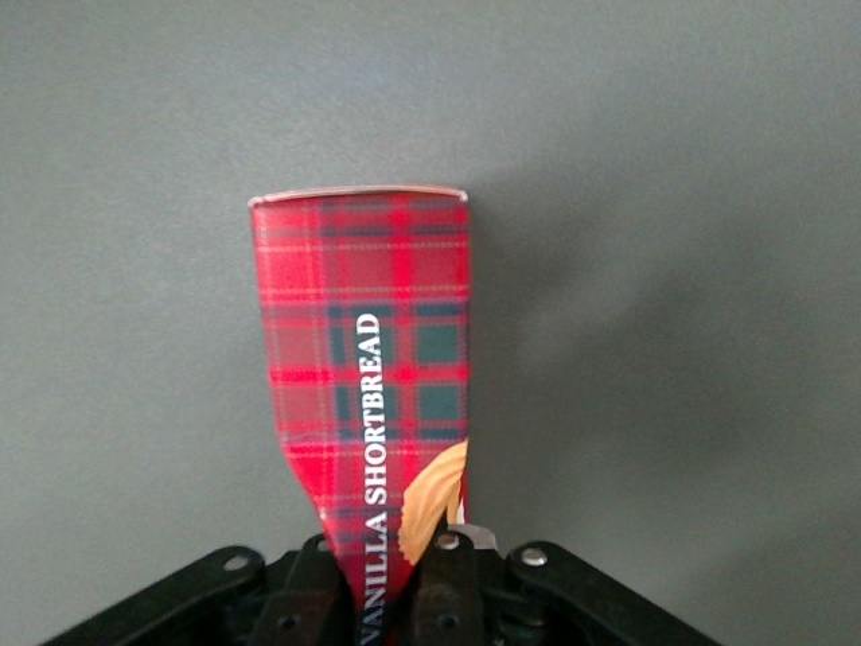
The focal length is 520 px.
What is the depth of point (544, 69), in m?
0.181
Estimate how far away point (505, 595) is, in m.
0.106
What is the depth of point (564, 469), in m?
0.212
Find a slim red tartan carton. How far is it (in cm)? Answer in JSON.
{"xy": [363, 265], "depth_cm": 8.8}
